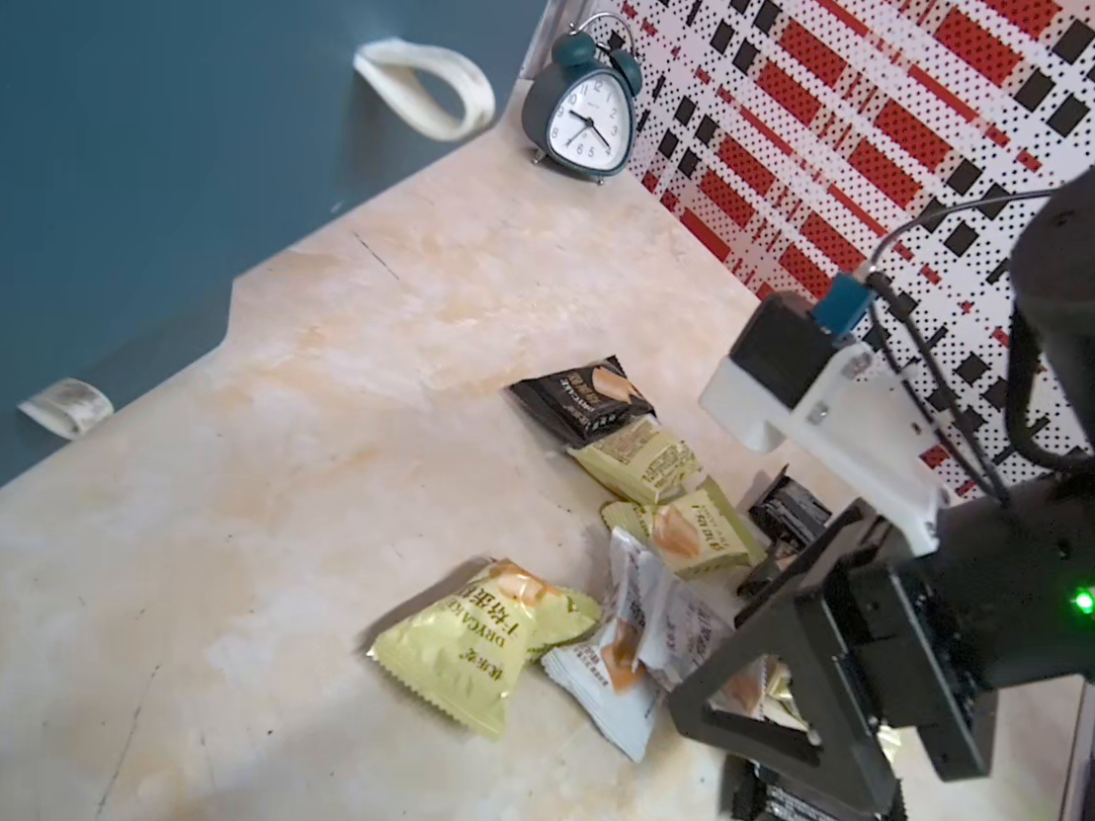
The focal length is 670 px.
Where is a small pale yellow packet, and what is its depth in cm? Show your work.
Pixel: (645, 462)
Edge pixels: (609, 488), (662, 428)
Size in the image = sqrt((662 - 609)^2 + (488 - 428)^2) = 80 px
Physical size: about 4.4 cm
Distance from the camera = focal length * physical size / size in the image = 670 * 4.4 / 80 = 36.9 cm
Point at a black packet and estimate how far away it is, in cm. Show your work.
Pixel: (579, 401)
Edge pixels: (568, 370), (599, 437)
Size in the image = sqrt((599 - 568)^2 + (437 - 370)^2) = 74 px
Physical size: about 4.3 cm
Distance from the camera = focal length * physical size / size in the image = 670 * 4.3 / 74 = 38.9 cm
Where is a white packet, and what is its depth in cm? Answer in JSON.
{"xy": [593, 668], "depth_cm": 26.8}
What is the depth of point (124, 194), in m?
0.086
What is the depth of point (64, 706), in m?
0.199
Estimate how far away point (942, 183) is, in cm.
56.2
